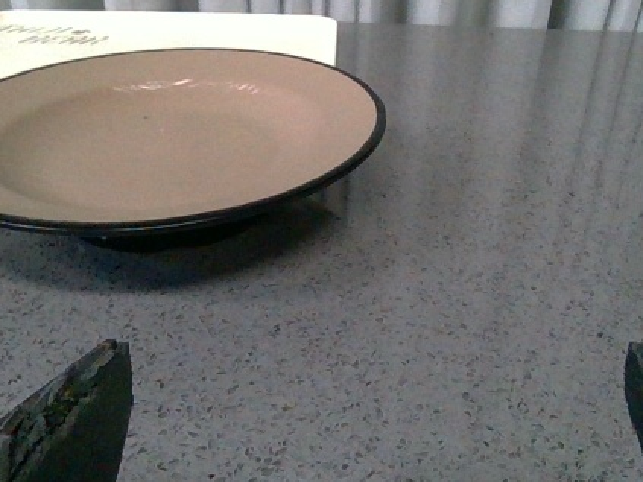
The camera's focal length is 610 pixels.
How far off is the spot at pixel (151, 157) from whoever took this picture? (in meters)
0.329 meters
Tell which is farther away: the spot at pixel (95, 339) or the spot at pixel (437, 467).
the spot at pixel (95, 339)
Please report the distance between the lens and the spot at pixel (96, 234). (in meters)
0.214 meters
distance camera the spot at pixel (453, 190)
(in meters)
0.334 meters
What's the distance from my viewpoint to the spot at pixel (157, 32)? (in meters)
0.610 meters
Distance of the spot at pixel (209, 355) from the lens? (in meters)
0.219 meters
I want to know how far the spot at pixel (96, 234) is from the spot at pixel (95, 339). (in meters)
0.041 meters
